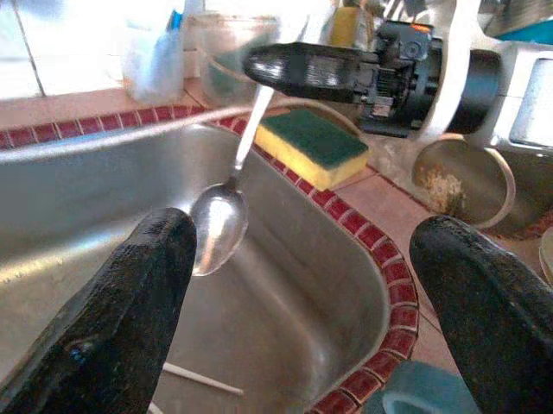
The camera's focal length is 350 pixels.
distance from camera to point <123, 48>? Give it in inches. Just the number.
13.9
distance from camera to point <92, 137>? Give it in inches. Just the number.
13.4
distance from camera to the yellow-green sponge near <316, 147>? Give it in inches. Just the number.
12.9
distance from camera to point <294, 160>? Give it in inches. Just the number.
12.9
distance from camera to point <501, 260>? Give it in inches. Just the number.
2.9
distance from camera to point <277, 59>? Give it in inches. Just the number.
7.2
